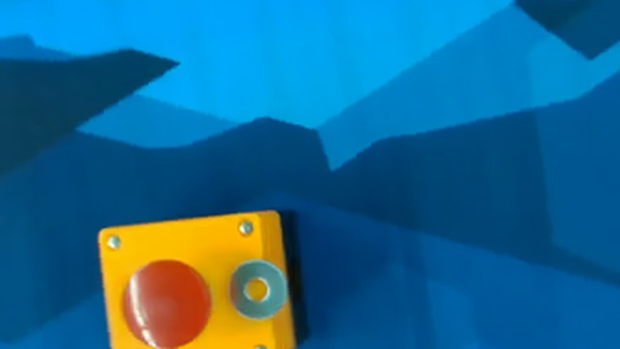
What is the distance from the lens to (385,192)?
44.2 cm

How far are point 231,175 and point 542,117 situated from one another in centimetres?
17.3

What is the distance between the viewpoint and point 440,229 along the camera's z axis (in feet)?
1.417

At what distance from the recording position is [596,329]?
15.95 inches

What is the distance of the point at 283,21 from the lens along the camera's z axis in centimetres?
45.9

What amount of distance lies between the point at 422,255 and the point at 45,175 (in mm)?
227

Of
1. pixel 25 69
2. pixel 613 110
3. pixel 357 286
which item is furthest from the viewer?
pixel 25 69

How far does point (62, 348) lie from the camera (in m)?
0.512

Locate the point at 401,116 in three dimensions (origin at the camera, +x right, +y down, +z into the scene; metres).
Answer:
(0.048, -0.031, 0.438)

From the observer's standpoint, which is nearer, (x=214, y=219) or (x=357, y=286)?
(x=214, y=219)

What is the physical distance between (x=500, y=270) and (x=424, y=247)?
4.2 centimetres

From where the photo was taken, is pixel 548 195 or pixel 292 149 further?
pixel 292 149

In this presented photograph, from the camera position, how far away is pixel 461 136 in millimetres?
427

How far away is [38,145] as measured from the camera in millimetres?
513

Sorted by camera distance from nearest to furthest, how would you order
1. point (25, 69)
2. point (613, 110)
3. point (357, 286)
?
point (613, 110), point (357, 286), point (25, 69)

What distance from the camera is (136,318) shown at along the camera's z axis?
1.304 ft

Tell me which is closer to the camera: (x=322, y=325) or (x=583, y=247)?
(x=583, y=247)

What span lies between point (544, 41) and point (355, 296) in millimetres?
166

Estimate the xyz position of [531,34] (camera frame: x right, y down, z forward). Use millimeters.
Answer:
(111, -71, 414)

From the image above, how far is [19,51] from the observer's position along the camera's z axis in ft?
1.689

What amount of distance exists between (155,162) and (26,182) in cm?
8.3

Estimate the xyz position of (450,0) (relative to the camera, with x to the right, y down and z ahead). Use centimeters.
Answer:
(7.2, -8.9, 42.8)

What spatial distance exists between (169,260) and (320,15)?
0.152 m
